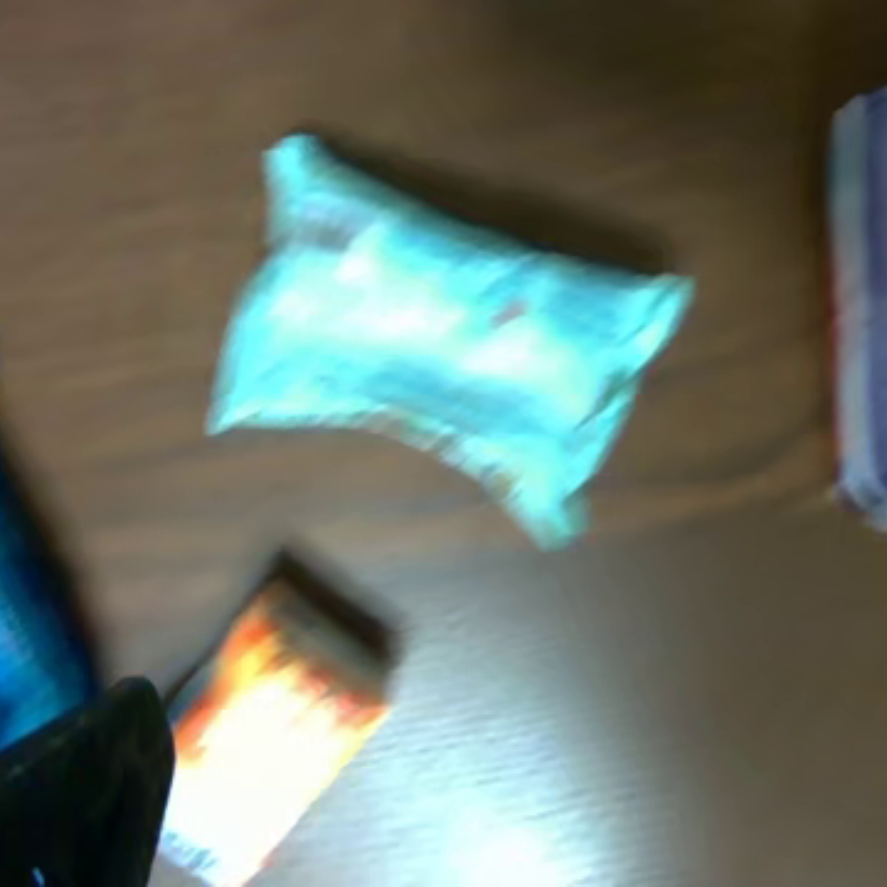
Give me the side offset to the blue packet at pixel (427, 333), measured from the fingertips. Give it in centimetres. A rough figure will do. 3 centimetres left.
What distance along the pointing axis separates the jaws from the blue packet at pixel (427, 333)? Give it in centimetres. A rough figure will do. Approximately 14 centimetres.
